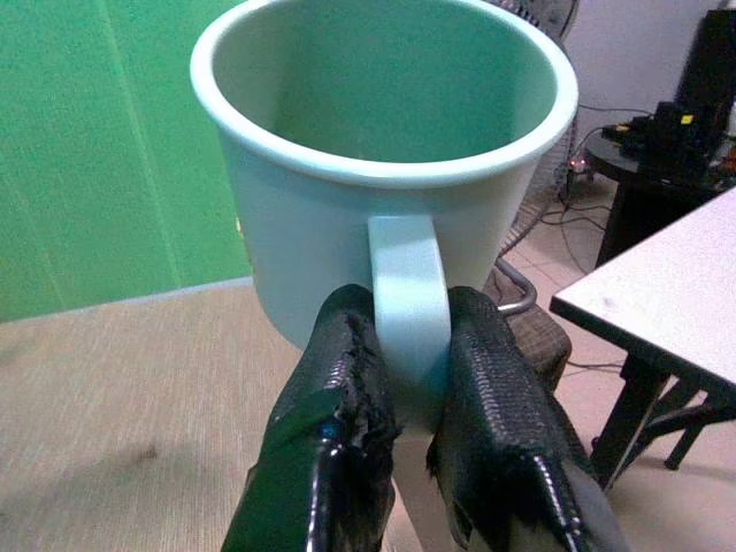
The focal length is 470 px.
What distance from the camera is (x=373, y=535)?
0.227 ft

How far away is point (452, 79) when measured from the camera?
13.3cm

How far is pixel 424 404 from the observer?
0.076 meters

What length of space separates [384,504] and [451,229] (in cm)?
5.0

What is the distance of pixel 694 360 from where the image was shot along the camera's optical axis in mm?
294

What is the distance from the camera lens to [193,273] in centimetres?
36.7

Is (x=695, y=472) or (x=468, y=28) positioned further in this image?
(x=695, y=472)

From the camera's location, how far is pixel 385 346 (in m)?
0.074

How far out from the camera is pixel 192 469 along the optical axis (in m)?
0.248

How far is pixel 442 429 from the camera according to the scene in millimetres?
75

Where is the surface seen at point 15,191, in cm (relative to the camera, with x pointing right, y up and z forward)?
(-23.1, 5.2, 30.1)

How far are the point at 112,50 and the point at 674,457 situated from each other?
1.155 metres

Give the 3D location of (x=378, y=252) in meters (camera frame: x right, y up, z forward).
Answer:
(0.002, 0.003, 0.081)

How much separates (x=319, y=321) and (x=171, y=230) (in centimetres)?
29.8

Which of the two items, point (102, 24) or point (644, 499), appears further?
point (644, 499)

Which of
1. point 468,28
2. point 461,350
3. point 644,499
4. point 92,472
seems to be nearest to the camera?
point 461,350

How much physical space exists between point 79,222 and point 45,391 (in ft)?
0.375
